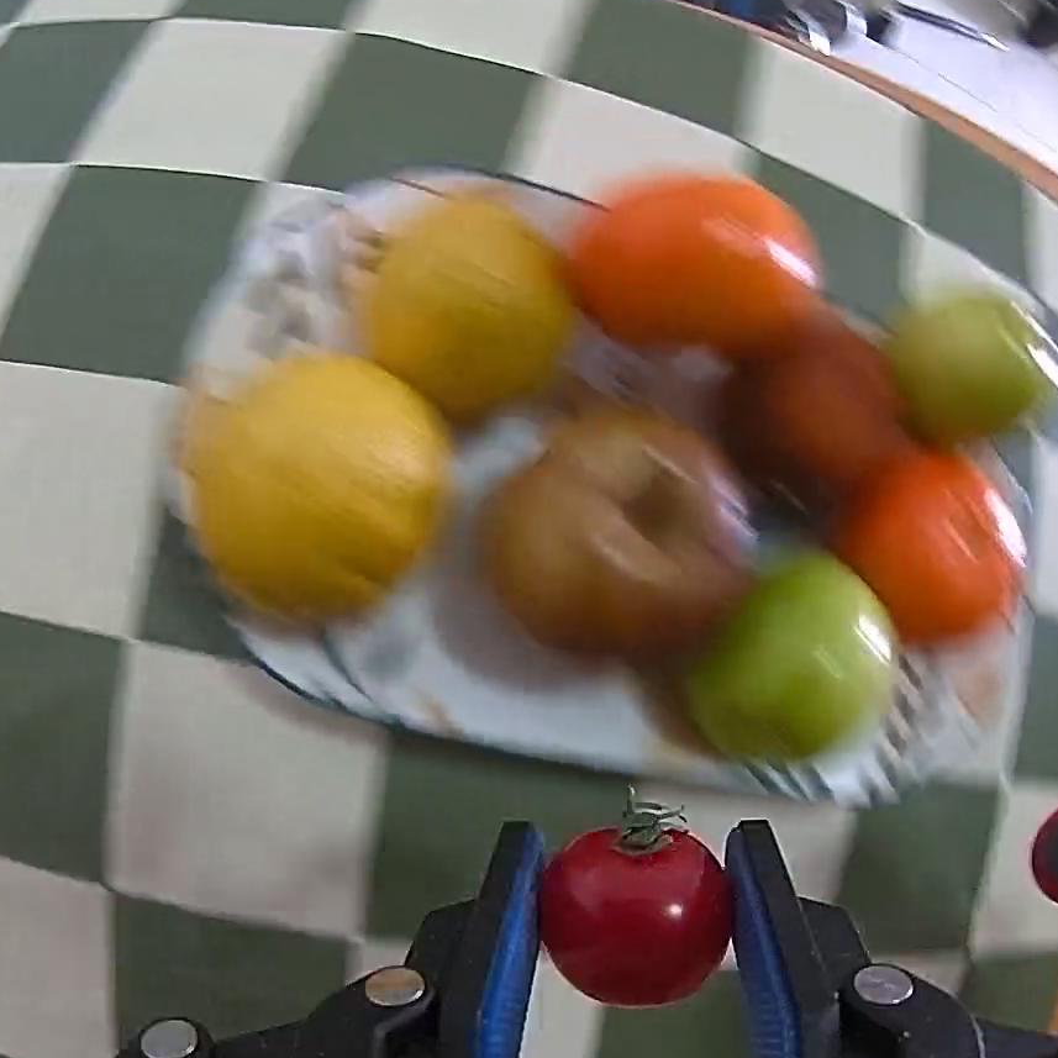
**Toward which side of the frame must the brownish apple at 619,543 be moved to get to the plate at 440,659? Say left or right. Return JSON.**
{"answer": "left"}

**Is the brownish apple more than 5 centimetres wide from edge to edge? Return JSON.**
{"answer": true}

